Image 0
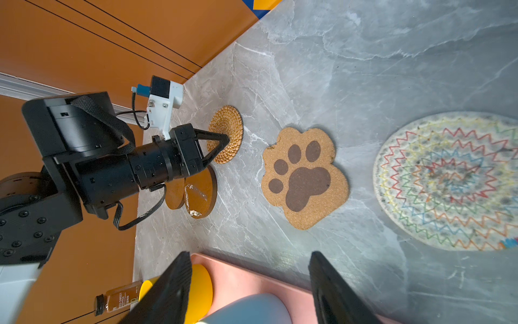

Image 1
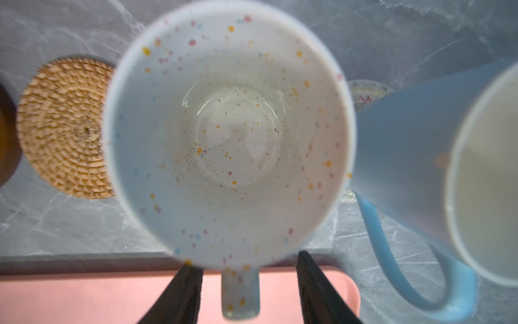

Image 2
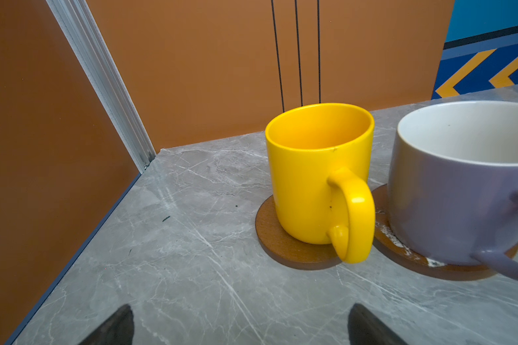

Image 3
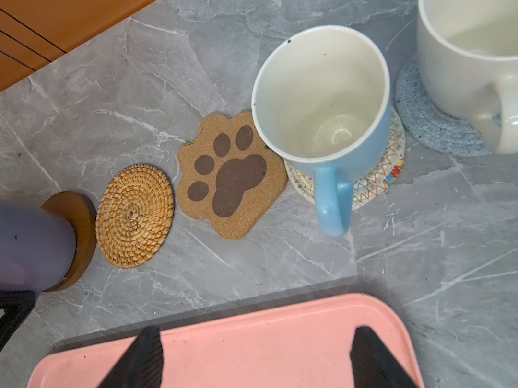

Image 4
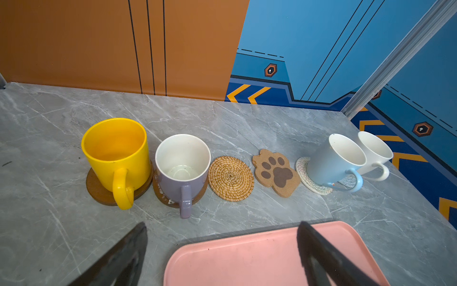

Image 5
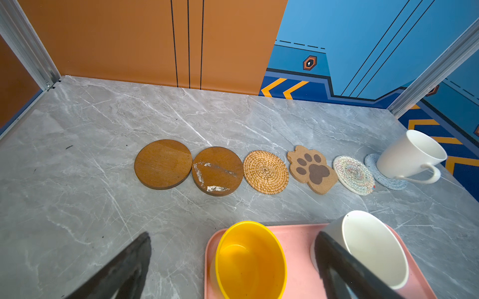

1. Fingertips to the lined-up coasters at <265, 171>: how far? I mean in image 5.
approx 12 inches
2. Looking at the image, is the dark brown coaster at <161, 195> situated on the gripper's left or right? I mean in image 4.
I'm going with left.
